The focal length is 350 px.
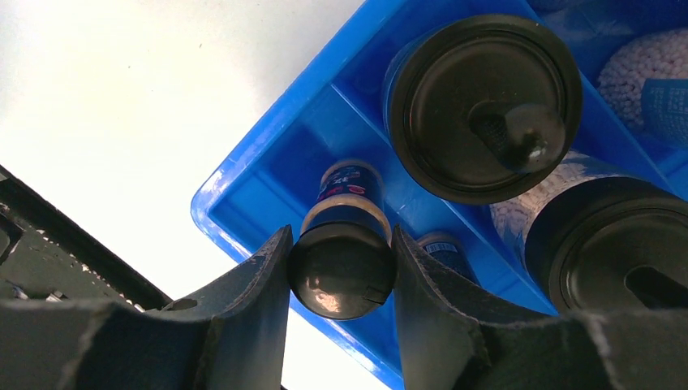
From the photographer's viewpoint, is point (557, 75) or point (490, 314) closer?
point (490, 314)

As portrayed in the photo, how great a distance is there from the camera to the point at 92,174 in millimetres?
257

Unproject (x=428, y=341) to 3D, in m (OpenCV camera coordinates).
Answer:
(0.019, 0.035, 0.083)

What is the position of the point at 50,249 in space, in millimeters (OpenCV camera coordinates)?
(-240, 44, 280)

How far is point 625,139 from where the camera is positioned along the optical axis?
0.161 meters

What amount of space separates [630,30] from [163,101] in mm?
291

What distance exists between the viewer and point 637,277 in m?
0.123

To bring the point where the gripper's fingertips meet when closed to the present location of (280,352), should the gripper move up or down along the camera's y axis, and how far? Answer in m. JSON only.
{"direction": "down", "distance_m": 0.031}

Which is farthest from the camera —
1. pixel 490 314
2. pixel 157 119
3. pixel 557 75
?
pixel 157 119

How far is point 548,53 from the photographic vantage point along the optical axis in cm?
10.5

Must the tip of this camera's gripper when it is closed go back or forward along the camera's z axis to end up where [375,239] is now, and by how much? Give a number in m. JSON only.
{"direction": "back", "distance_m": 0.026}

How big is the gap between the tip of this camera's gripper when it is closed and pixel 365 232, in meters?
0.028

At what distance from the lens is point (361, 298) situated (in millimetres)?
125

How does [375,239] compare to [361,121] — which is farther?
[361,121]

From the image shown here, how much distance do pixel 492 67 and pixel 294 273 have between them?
9.4 cm

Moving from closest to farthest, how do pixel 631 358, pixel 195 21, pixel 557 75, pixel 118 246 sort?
pixel 631 358, pixel 557 75, pixel 195 21, pixel 118 246

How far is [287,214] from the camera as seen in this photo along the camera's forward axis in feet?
0.742

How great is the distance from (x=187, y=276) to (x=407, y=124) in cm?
24.0

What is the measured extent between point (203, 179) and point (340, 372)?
0.200 meters

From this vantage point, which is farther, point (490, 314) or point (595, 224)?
point (595, 224)

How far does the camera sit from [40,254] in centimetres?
28.2

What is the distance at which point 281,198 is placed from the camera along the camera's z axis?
0.236 meters

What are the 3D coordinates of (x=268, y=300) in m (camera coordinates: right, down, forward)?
(-0.020, 0.026, 0.087)

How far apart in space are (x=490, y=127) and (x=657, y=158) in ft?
0.665

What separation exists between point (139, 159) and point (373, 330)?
0.201 metres

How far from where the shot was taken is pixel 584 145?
175mm

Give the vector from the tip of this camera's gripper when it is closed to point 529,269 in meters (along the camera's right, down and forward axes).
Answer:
(0.082, 0.016, 0.004)
